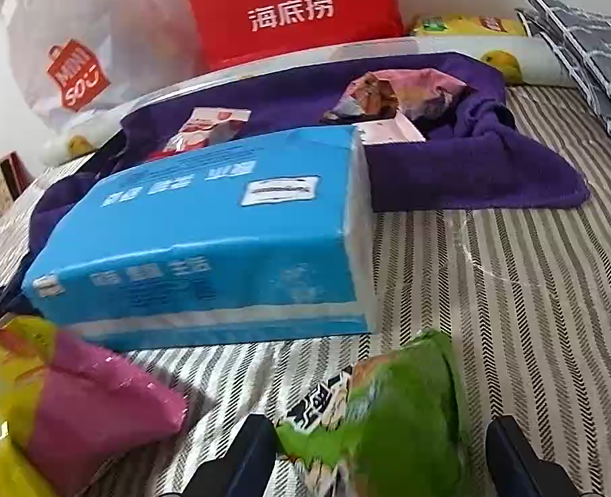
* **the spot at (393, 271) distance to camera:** 18.5 cm
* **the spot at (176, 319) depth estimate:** 16.5 cm
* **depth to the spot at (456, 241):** 19.1 cm
